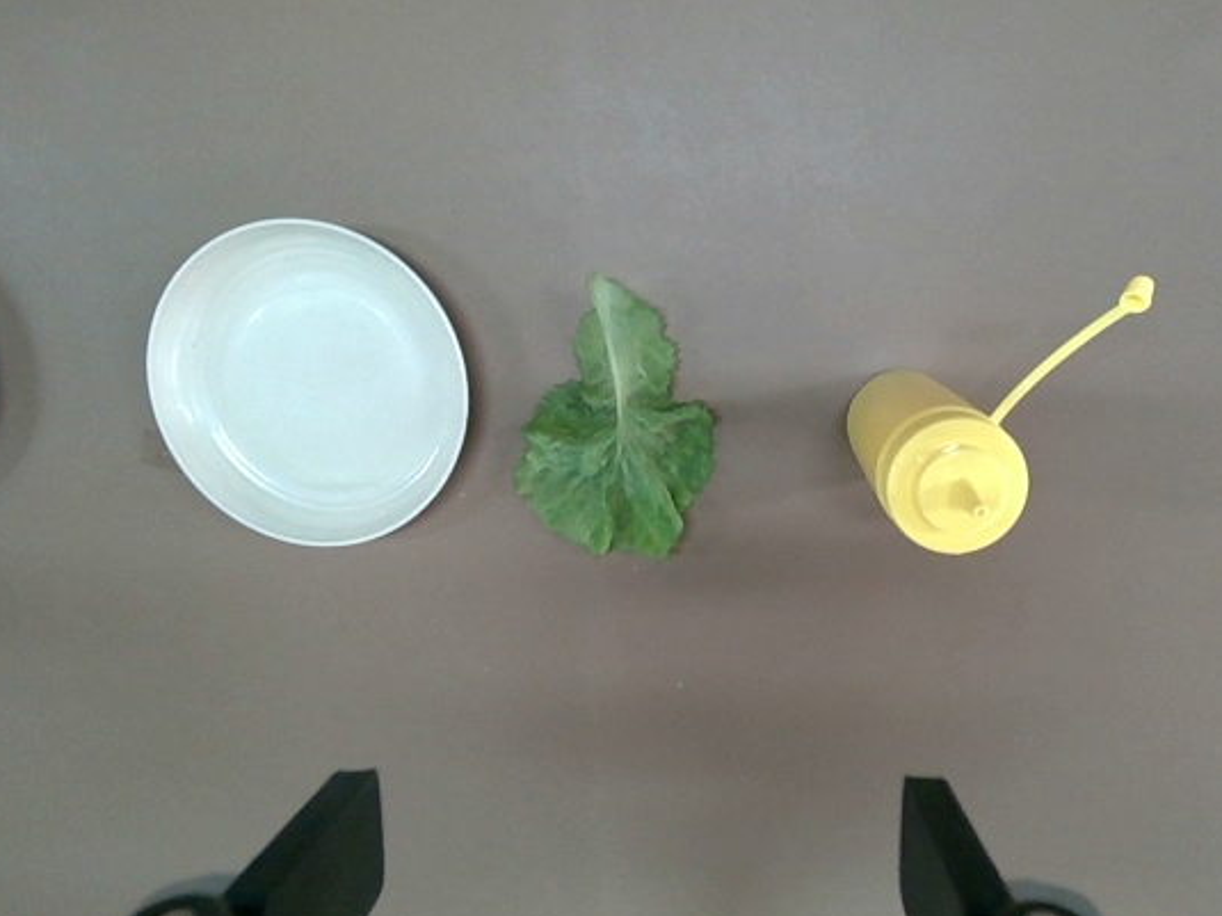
Operator: Seen from the camera, in which direction would pushing the yellow squeeze bottle at (944, 467) sideways never bring it nearer to the lettuce leaf: left or right?
A) left
B) right
Robot: B) right
Operator: To lose sight of the yellow squeeze bottle at (944, 467) as quickly as possible by panning, which way should the camera go, left or right?
A) left
B) right
Robot: A) left
